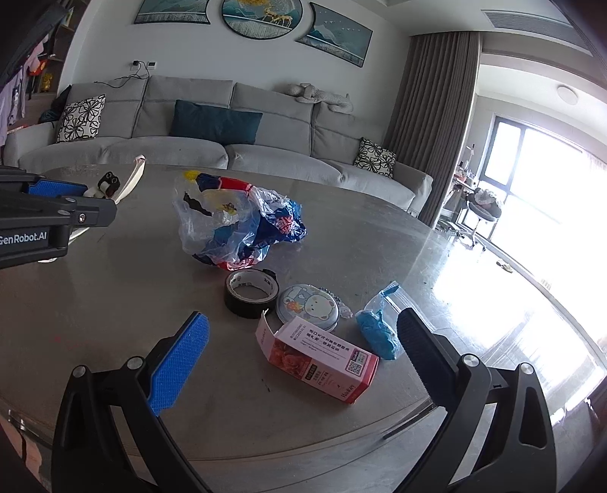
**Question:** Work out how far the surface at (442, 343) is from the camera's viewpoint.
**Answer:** 74 millimetres

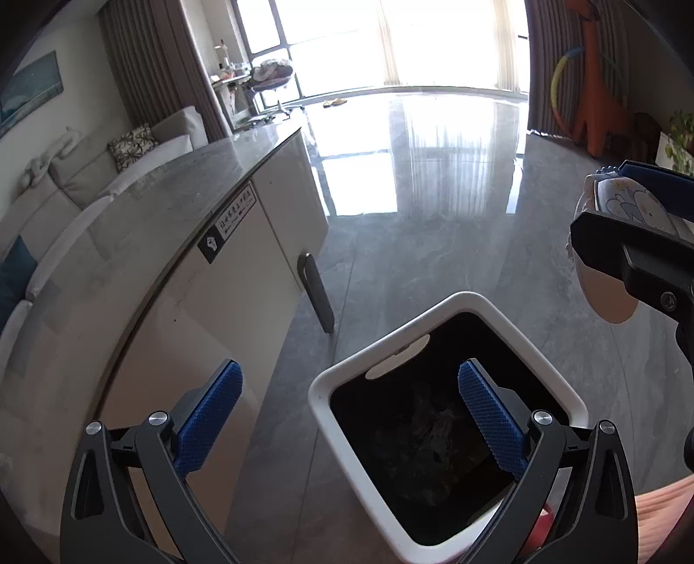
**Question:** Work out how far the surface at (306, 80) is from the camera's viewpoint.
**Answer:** 2778 millimetres

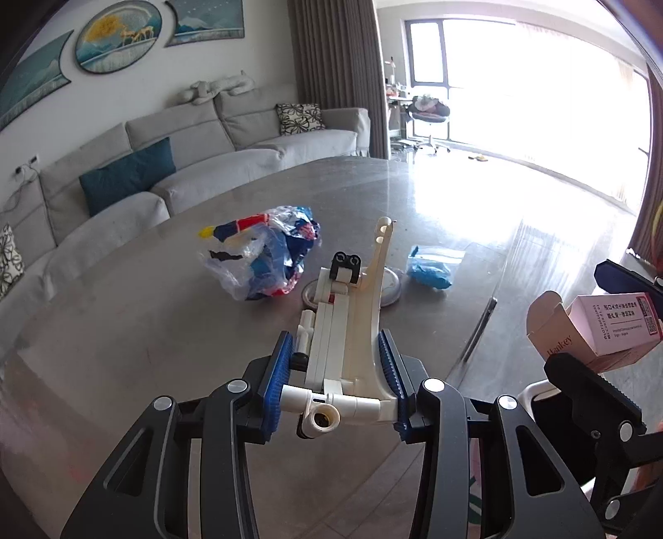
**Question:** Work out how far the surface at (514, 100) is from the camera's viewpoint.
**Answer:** 2094 millimetres

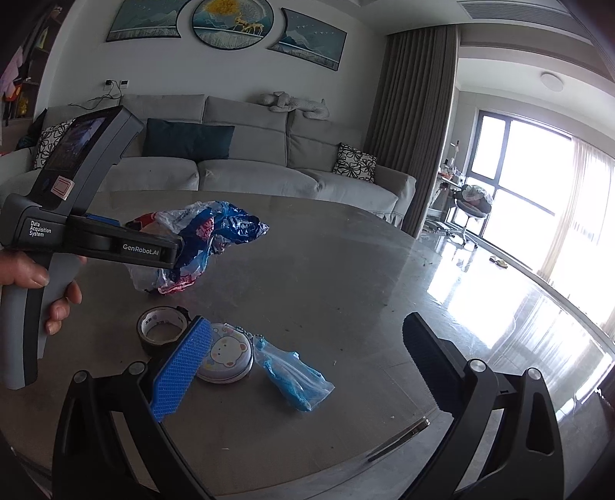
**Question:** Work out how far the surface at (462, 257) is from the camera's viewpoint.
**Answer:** 2149 millimetres

